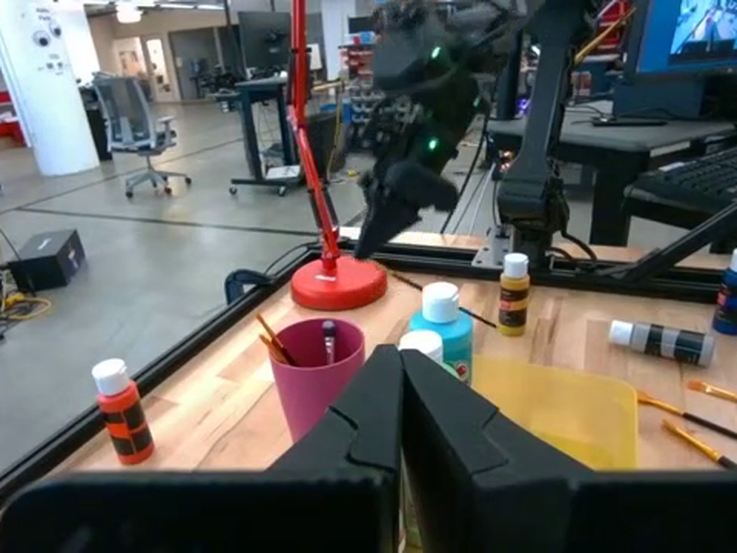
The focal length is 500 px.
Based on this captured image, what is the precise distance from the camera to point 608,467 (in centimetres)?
42.0

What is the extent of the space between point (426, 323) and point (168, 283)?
2743 millimetres

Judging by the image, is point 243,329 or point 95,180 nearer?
point 243,329

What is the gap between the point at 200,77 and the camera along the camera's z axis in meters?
5.595

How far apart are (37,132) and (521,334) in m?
5.714

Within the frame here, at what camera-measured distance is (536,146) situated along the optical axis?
0.681m

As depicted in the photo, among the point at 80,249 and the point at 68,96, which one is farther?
the point at 68,96

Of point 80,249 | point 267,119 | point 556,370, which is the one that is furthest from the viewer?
point 267,119

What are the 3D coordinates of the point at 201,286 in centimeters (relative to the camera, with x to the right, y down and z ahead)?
(-94.3, 5.7, 278.0)

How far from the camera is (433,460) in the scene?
76 millimetres

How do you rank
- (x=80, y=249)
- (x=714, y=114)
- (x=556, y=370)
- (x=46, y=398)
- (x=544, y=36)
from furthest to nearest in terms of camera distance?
(x=80, y=249), (x=46, y=398), (x=714, y=114), (x=544, y=36), (x=556, y=370)

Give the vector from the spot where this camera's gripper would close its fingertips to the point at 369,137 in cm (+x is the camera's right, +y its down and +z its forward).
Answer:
(-0.6, -15.2, 36.4)

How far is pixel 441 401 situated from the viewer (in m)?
0.079

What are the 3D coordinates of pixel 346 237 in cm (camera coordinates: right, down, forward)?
(-4.1, -7.1, 90.6)

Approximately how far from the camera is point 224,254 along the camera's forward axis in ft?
10.421

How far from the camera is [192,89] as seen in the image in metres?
5.671

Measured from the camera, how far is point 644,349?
0.556m

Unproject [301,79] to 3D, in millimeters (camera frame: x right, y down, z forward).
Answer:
(-95, -280, 704)

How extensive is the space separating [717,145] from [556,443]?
2.779ft

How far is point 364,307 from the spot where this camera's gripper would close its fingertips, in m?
0.603

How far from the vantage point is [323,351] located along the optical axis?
0.428 m

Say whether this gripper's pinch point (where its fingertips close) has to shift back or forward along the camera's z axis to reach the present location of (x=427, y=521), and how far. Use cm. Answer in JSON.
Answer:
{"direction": "back", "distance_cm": 2.9}

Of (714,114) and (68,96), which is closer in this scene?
(714,114)

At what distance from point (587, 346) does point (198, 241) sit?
317.4 centimetres

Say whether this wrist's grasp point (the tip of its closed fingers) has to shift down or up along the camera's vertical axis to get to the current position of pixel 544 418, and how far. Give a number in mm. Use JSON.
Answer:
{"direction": "down", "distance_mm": 114}

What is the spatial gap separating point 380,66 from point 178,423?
0.400 meters

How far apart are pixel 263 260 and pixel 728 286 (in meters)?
2.655
